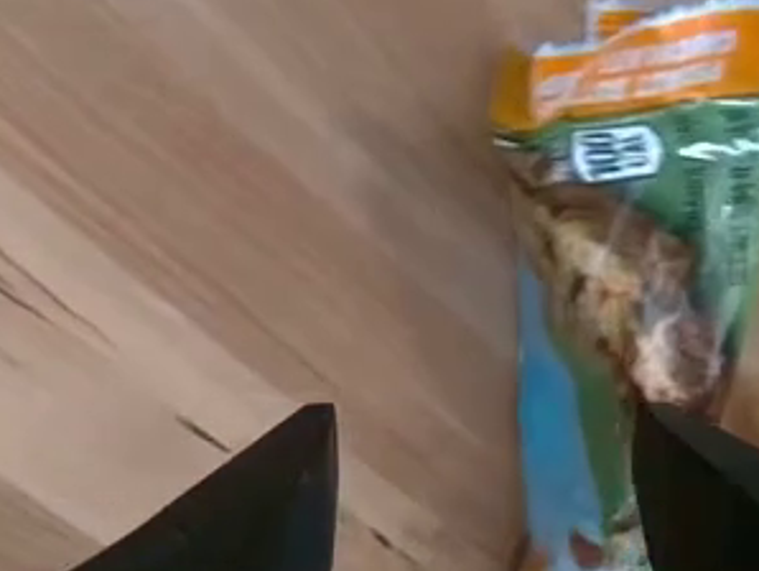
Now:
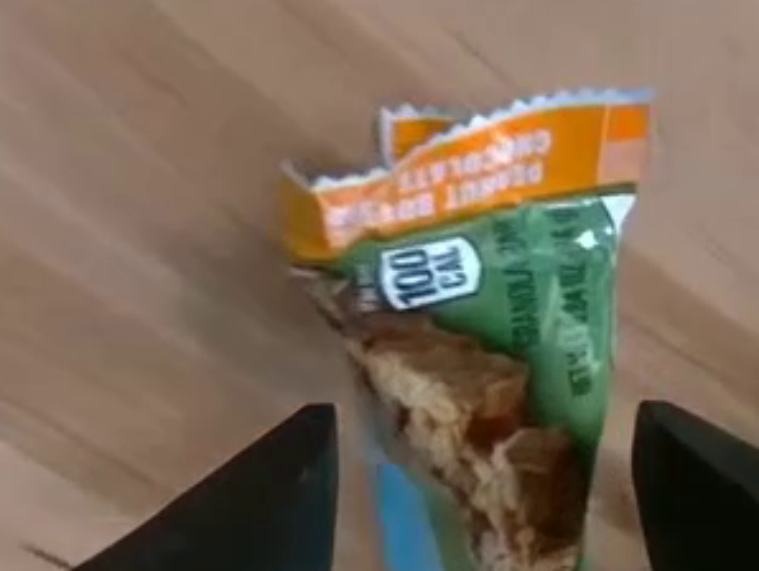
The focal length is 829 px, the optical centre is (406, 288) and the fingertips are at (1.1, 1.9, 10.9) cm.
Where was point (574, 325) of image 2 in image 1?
[739, 216]
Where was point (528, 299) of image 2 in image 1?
[700, 186]
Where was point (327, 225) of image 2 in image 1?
[534, 97]
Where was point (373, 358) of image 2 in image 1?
[559, 226]
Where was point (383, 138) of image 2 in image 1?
[588, 23]
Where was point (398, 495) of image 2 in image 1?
[552, 371]
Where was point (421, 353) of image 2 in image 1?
[602, 225]
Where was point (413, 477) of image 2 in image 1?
[568, 356]
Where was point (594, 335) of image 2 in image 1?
[755, 228]
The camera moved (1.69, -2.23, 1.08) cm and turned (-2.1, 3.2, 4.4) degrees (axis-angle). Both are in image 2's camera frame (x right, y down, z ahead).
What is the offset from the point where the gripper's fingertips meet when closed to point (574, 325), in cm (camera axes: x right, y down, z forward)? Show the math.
Match in image 1: (739, 216)
Lens distortion: small
Corrected for the turn = (739, 216) rotated by (2.1, -3.2, -4.4) degrees = (680, 164)
Shift in y = 164 - 325 = -161 px
Pixels from centre = 164 - 288 = -124 px
Depth = (focal length * move down - pixels from centre * move ahead) / shift = (829 * (-2.23) - (-124) * 1.08) / (-161) = (-1848.67 - (-133.92)) / (-161) = -1714.75 / (-161) = 10.7 cm
Right of the camera = (x - centre x) * depth / focal length = (574 - 406) * 10.7 / 829 = 2.2 cm
Down from the camera = (y - centre y) * depth / focal length = (325 - 288) * 10.7 / 829 = 0.5 cm
From the fingertips = (right, down, depth) - fingertips = (2.2, 0.5, 10.7) - (1.1, 1.9, 10.9) = (1.1, -1.4, -0.2) cm
Between the fingers? maybe
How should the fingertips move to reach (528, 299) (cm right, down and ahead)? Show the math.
Match in image 1: (700, 186)
Lens distortion: small
Corrected for the turn = (700, 186) rotated by (2.1, -3.2, -4.4) degrees = (641, 137)
Shift in y = 137 - 299 = -162 px
Pixels from centre = 137 - 288 = -151 px
Depth = (focal length * move down - pixels from centre * move ahead) / shift = (829 * (-2.23) - (-151) * 1.08) / (-162) = (-1848.67 - (-163.08)) / (-162) = -1685.59 / (-162) = 10.4 cm
Right of the camera = (x - centre x) * depth / focal length = (528 - 406) * 10.4 / 829 = 1.5 cm
Down from the camera = (y - centre y) * depth / focal length = (299 - 288) * 10.4 / 829 = 0.1 cm
From the fingertips = (right, down, depth) - fingertips = (1.5, 0.1, 10.4) - (1.1, 1.9, 10.9) = (0.4, -1.8, -0.5) cm
Between the fingers? maybe
